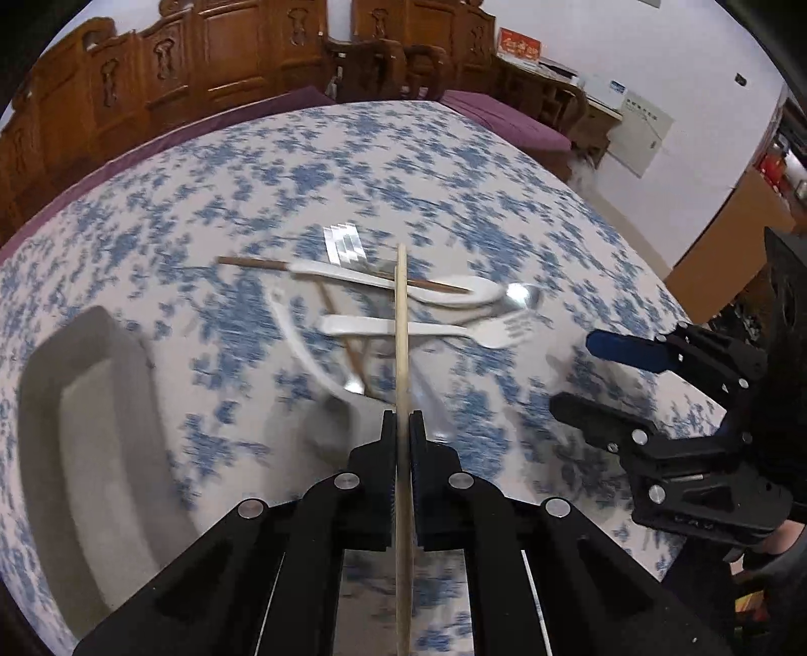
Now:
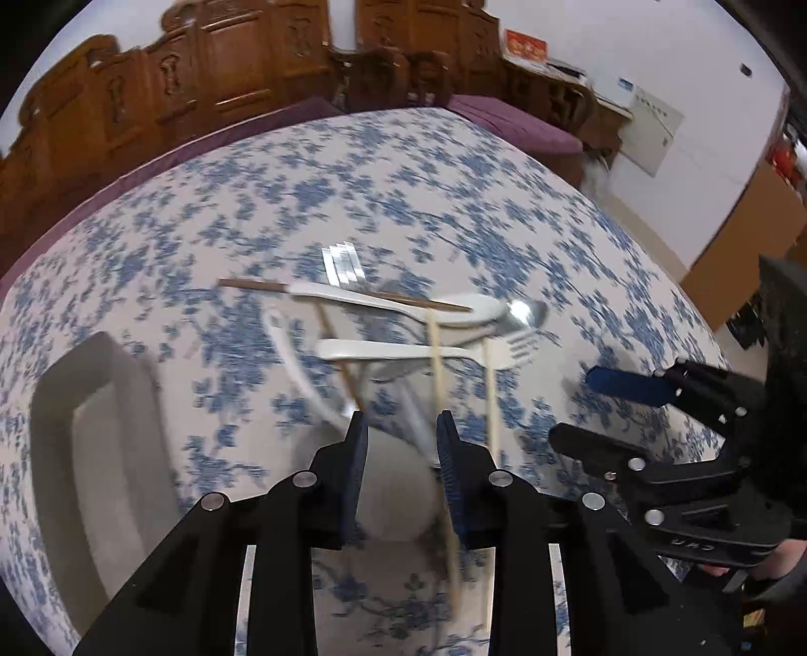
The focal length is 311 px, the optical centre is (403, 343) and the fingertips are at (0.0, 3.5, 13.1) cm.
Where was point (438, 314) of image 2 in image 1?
[437, 294]
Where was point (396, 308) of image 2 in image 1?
[397, 287]
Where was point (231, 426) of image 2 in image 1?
[231, 402]
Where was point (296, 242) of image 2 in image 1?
[295, 223]
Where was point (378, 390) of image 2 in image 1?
[381, 366]
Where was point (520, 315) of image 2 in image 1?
[516, 297]
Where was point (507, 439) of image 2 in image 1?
[507, 414]
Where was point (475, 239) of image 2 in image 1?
[471, 227]
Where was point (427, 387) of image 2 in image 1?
[429, 364]
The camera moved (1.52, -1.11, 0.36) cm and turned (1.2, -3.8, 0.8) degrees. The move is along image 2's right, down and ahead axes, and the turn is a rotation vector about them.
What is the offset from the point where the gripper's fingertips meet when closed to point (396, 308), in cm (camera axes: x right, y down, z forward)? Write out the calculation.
Same point in image 1: (397, 287)
Lens distortion: small
Corrected for the turn = (397, 287) rotated by (-1.2, 3.8, -0.8) degrees = (417, 294)
Parallax in x = 417 - 396 = 21 px
Pixels from centre = 417 - 403 = 14 px
Depth = (focal length * move right - pixels from centre * move ahead) / parallax = (311 * 1.52 - 14 * 0.36) / 21 = (472.72 - 5.04) / 21 = 467.68 / 21 = 22.3 cm
Right of the camera = (x - centre x) * depth / focal length = (396 - 403) * 22.3 / 311 = -0.5 cm
Down from the camera = (y - centre y) * depth / focal length = (308 - 343) * 22.3 / 311 = -2.5 cm
Offset = (right, down, depth) - fingertips = (-0.5, -2.5, 22.3) - (0.0, 3.5, 13.1) = (-0.5, -6.0, 9.2) cm
Between the fingers? no
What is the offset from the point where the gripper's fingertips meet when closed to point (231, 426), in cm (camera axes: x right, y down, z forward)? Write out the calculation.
Same point in image 1: (231, 402)
Lens distortion: too large to triangulate
Depth by eye ≈ 17.2 cm
Right of the camera ≈ -11.0 cm
Down from the camera ≈ 5.3 cm
Offset = (right, down, depth) - fingertips = (-11.0, 5.3, 17.2) - (0.0, 3.5, 13.1) = (-11.0, 1.8, 4.1) cm
Between the fingers? no
